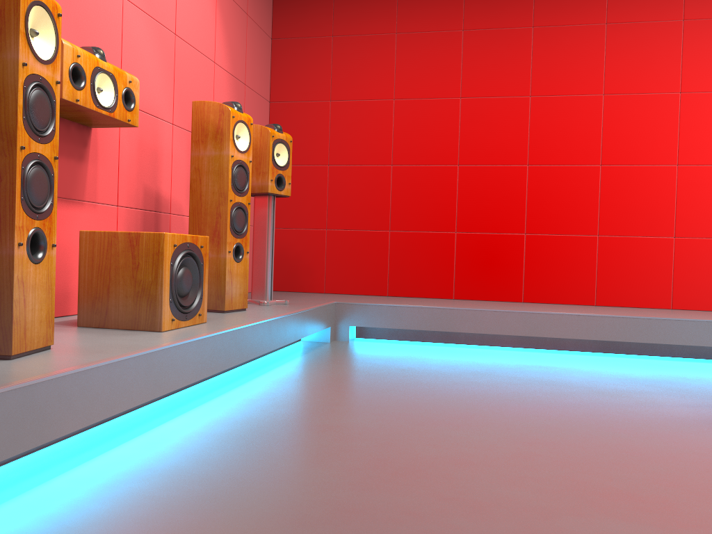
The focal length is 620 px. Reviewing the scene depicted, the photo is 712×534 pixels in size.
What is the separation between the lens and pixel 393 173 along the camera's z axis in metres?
4.69

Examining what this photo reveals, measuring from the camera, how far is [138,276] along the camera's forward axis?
2.24 meters

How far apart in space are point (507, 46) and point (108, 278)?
344 centimetres

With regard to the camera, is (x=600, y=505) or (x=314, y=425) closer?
(x=600, y=505)

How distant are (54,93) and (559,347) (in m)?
3.17

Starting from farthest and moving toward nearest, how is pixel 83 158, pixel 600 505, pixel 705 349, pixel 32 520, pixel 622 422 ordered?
pixel 705 349 → pixel 83 158 → pixel 622 422 → pixel 600 505 → pixel 32 520

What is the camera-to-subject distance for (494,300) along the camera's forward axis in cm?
454

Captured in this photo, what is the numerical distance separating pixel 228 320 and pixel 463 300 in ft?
7.40

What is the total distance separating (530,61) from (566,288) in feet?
5.45

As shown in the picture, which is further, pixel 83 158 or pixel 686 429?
pixel 83 158

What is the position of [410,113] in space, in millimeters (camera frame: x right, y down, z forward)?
(413, -1159, 4660)

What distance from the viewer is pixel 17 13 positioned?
1571 mm

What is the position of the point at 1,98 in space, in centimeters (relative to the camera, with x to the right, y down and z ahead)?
(-91, -43, 158)

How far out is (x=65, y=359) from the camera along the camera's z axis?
162cm

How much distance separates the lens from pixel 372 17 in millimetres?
4718

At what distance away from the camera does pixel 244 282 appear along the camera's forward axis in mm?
3141

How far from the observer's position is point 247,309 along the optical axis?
10.7 ft

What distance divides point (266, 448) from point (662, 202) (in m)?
3.63

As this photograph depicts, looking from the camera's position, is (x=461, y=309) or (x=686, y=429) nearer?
(x=686, y=429)

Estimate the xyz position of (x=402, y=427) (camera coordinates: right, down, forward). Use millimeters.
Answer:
(149, 517, 1989)

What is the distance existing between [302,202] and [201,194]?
1.85m

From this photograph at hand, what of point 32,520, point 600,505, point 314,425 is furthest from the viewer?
point 314,425

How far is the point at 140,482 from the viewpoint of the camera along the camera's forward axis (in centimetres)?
144
